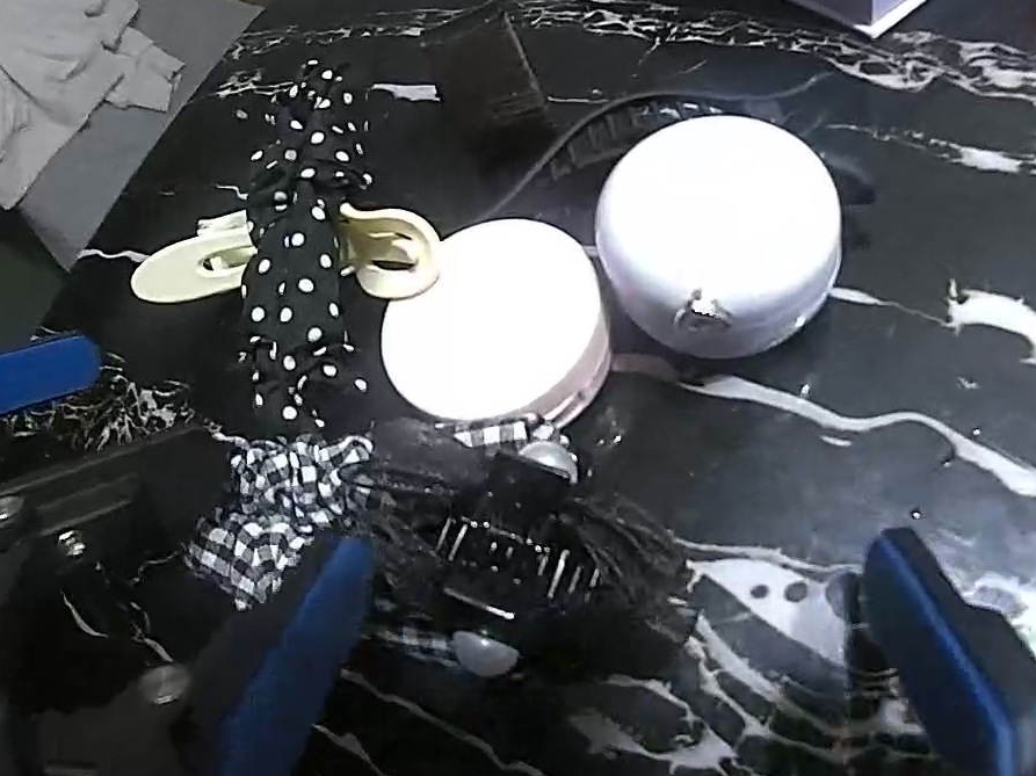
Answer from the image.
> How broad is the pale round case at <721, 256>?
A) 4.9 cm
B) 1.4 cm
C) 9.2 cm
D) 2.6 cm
A
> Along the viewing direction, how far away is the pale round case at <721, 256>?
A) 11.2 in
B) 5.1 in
B
